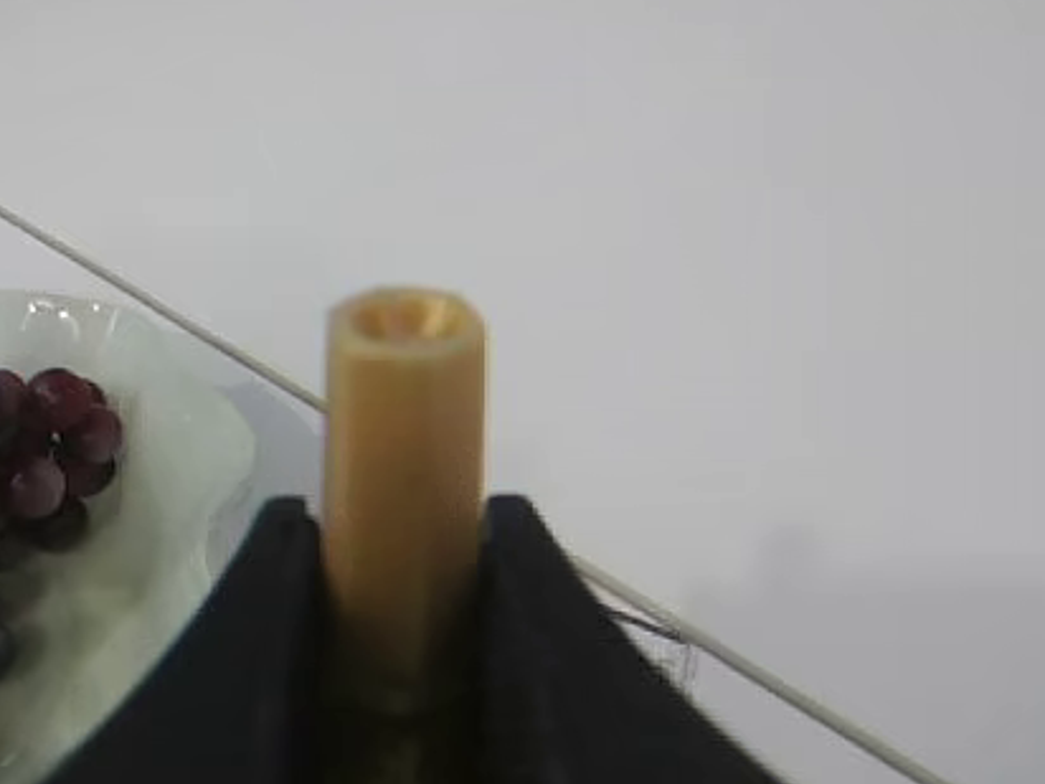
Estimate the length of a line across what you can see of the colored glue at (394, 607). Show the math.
Physical size ≈ 1.1 cm
Opposite edges: (331, 607), (465, 607)
Apparent size = 465 − 331 = 134 px
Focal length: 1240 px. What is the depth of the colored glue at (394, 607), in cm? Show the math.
Distance = focal length × physical size ÷ apparent size = 1240 × 1.1 ÷ 134 = 10.2 cm
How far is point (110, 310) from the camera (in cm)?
41.0
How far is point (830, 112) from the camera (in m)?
0.506
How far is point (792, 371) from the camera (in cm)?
40.8
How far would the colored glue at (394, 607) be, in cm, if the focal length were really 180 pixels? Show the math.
Distance = focal length × physical size ÷ apparent size = 180 × 1.1 ÷ 134 = 1.5 cm
